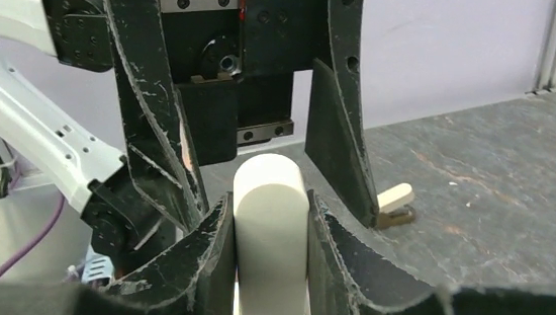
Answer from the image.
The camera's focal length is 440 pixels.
> Point [187, 183] vs point [461, 56], which is nearer the lens?
(a) point [461, 56] (b) point [187, 183]
(b)
> Between point [316, 295] and point [15, 47], what's the distance?
(a) 118.2 cm (b) 320.6 cm (c) 194.7 cm (d) 71.8 cm
(d)
> In terms of distance to the camera, which is greater: point [15, 47] or point [0, 124]?
(a) point [15, 47] (b) point [0, 124]
(a)
> How much more depth does point [300, 145] have than point [316, 295]?
(a) 64.1 cm (b) 220.7 cm (c) 118.9 cm (d) 34.5 cm
(a)
> Would point [500, 144] be more than 30 cm from the camera in this shot?
(a) No (b) Yes
(b)
> How far would I have to move to get from point [300, 145] to point [500, 144] in a straight line?
(a) 51.4 cm (b) 31.7 cm
(b)
